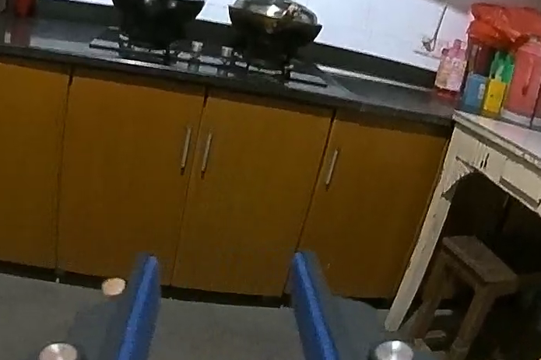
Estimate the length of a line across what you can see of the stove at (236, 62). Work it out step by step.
Actual span: about 77.9 cm
Edges: (91, 39), (321, 76)
Span in pixels = sqrt((321 - 91)^2 + (76 - 39)^2) = 233 px
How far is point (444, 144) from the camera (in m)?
1.451
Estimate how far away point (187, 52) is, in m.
1.467
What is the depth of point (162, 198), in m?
1.416
